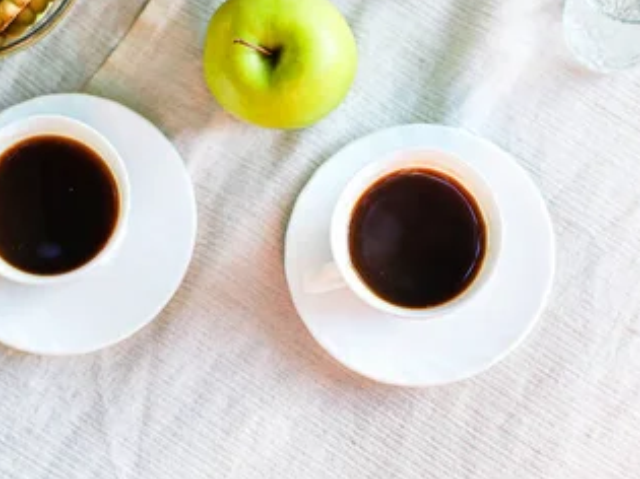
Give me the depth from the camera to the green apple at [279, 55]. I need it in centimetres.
approximately 89.2 cm
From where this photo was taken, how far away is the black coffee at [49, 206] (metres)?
approximately 0.910 m
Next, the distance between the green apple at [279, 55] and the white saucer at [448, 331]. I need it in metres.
approximately 0.162 m
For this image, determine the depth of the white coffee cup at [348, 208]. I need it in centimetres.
approximately 90.8 cm
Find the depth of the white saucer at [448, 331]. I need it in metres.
approximately 0.908 m
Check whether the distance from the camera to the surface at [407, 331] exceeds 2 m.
no
